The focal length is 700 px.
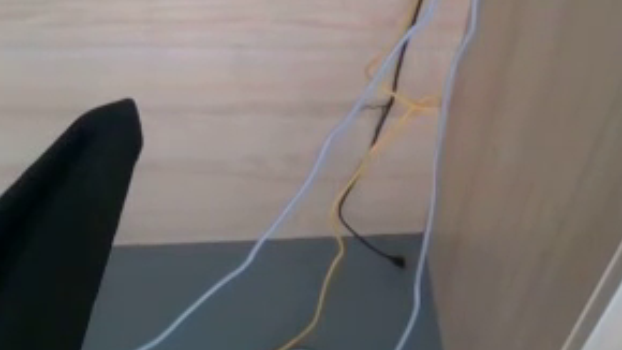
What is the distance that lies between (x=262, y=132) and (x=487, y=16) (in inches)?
15.45

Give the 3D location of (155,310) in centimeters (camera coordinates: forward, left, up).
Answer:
(119.4, 24.4, -21.7)

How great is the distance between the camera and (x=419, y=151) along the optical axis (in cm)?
110.8

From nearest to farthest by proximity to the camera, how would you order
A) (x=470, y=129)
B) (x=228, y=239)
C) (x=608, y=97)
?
(x=608, y=97) < (x=470, y=129) < (x=228, y=239)

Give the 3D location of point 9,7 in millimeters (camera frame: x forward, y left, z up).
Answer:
(919, 368, 206)

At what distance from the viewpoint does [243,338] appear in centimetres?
115.6

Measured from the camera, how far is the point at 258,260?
4.064ft

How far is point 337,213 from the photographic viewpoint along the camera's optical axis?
1.23 meters

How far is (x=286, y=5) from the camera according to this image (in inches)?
36.10

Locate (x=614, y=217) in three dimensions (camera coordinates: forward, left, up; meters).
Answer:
(0.529, -0.228, -0.033)

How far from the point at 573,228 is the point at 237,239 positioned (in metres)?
0.76

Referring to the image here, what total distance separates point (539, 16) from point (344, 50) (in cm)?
34.2

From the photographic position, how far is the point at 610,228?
53.4cm

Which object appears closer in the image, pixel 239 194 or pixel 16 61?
pixel 16 61

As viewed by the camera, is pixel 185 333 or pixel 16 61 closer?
pixel 16 61

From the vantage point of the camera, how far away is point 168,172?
1149 millimetres

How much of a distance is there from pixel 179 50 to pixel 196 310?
439 mm

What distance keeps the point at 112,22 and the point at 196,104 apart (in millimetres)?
166

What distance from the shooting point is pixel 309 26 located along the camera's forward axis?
3.094ft

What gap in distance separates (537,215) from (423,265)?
0.53 metres

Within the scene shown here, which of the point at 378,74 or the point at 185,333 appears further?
the point at 185,333

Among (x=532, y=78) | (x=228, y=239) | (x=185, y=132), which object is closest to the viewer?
(x=532, y=78)

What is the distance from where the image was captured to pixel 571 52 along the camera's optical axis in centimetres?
59.9
